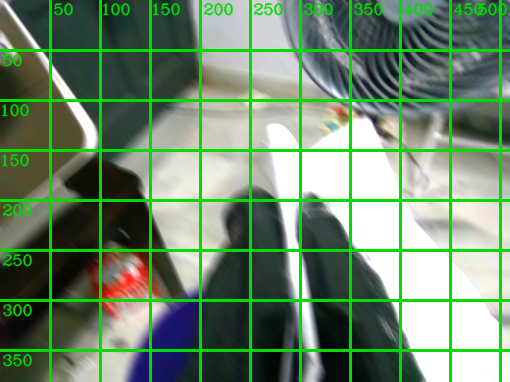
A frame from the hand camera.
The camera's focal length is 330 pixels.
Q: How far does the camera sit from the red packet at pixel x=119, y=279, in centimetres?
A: 72.9 cm
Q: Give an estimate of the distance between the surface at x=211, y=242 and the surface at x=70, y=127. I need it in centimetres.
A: 59.4 cm
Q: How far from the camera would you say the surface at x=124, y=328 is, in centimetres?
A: 78.0 cm
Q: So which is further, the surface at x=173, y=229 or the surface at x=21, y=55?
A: The surface at x=173, y=229
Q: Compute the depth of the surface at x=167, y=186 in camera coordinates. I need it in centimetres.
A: 105.5 cm
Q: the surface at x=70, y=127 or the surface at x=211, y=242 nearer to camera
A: The surface at x=70, y=127
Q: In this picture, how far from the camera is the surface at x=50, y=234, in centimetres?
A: 42.4 cm
